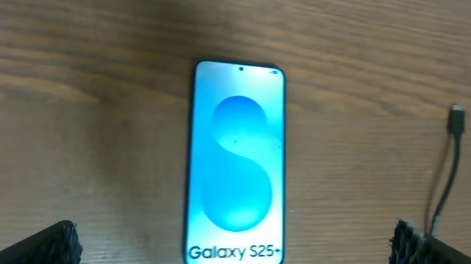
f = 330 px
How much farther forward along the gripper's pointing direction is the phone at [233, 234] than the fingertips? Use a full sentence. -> The remaining forward travel before the fingers are even with the phone at [233, 234] is 107 mm.
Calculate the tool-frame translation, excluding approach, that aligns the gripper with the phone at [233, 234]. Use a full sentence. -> The sideways and vertical offset from the gripper's axis to the phone at [233, 234] is 5 mm to the left and 100 mm down.
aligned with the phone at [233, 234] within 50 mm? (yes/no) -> No.
